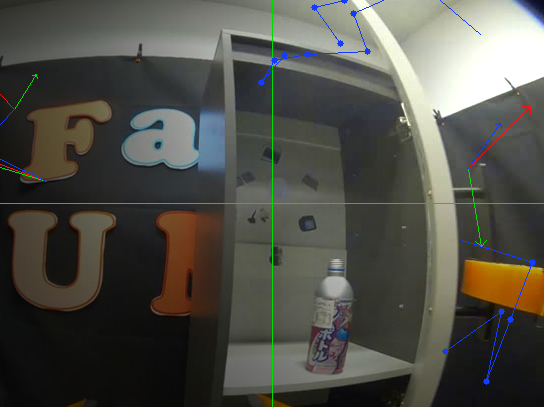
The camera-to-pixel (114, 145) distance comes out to 84.1 centimeters.
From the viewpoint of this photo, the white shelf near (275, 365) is 46.7 centimeters away.
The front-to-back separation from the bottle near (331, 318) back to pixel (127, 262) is 28.0 centimeters.
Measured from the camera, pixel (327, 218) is 77.9 centimeters away.
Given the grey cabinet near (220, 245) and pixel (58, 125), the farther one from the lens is pixel (58, 125).
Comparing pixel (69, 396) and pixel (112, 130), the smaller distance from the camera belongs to pixel (69, 396).
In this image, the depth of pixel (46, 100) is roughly 81.7 centimeters.
